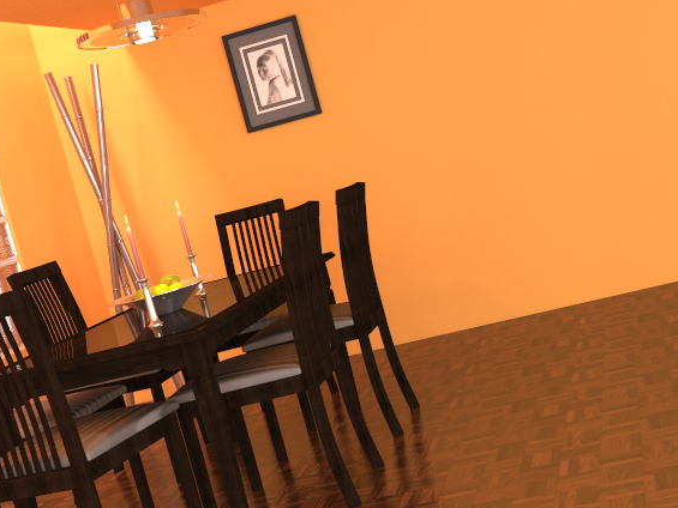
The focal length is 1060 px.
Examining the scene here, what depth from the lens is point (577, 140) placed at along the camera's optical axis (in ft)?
14.9

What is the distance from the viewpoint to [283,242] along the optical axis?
280 centimetres

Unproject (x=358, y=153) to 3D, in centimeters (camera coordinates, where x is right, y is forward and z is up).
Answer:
(9, 479, 45)

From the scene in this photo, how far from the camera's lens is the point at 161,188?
5.05m

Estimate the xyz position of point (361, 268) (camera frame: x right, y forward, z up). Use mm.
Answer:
(77, 3522, -48)

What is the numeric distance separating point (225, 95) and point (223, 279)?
4.23 feet

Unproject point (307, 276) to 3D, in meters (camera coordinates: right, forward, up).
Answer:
(-0.08, 2.94, -0.06)

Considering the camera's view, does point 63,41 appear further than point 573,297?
Yes

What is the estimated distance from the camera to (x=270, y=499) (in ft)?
10.3

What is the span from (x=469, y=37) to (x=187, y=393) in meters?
2.35

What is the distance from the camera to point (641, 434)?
9.01 ft

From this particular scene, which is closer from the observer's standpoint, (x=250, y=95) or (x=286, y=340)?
(x=286, y=340)

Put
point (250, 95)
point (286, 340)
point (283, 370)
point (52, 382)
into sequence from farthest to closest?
point (250, 95) → point (286, 340) → point (283, 370) → point (52, 382)

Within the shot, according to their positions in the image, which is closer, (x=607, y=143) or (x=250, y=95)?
(x=607, y=143)

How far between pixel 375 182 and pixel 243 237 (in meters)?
0.80

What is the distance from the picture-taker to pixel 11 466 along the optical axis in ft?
8.46

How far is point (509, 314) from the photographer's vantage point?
4.73m

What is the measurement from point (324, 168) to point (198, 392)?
7.38 feet

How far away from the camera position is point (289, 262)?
280cm

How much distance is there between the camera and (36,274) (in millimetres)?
3797

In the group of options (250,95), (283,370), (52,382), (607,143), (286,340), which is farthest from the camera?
(250,95)

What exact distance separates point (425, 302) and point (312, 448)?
1424mm

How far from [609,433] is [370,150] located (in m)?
2.23
